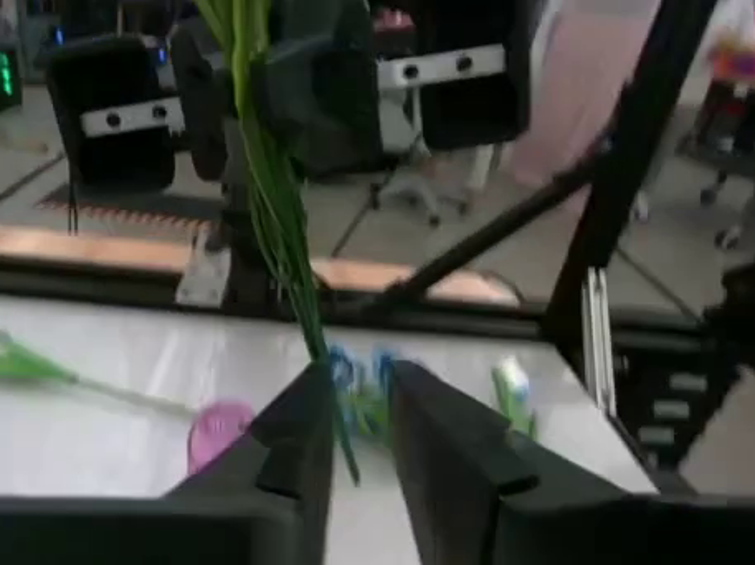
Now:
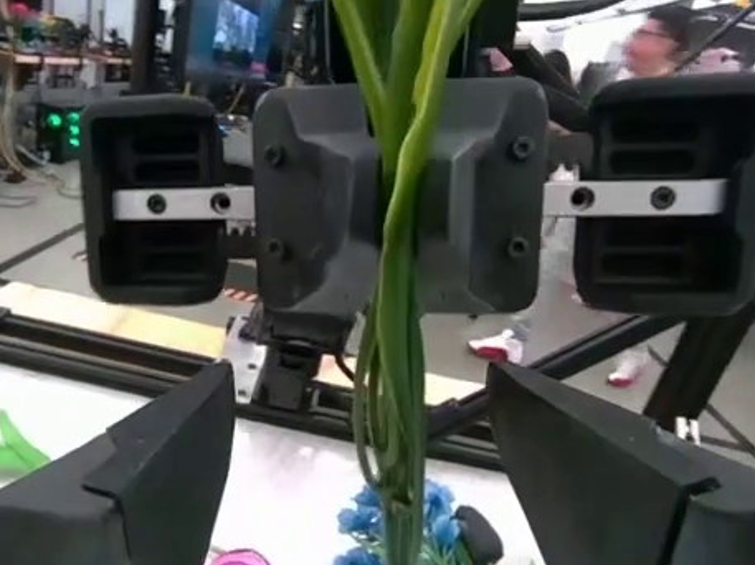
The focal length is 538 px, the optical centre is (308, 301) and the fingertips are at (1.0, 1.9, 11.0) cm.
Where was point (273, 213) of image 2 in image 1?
[199, 116]
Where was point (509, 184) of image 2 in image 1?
[348, 71]
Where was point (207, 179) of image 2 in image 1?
[147, 95]
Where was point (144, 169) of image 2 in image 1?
[98, 95]
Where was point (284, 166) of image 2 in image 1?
[202, 77]
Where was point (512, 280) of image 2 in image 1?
[366, 142]
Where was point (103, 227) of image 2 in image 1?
[77, 143]
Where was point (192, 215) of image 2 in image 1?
[141, 125]
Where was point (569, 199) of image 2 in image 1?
[401, 73]
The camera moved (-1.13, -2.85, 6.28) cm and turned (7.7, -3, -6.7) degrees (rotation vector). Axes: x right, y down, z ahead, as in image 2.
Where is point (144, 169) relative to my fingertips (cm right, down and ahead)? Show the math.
In image 1: (98, 95)
Lens distortion: too large to triangulate
Estimated depth ≈ 16.8 cm
Right of the camera = (x - centre x) * depth / focal length = (144 - 308) * 16.8 / 538 = -5.1 cm
Down from the camera = (y - centre y) * depth / focal length = (169 - 301) * 16.8 / 538 = -4.1 cm
Offset = (right, down, depth) - fingertips = (-5.1, -4.1, 16.8) - (1.0, 1.9, 11.0) = (-6.1, -6.0, 5.8) cm
Between the fingers? no
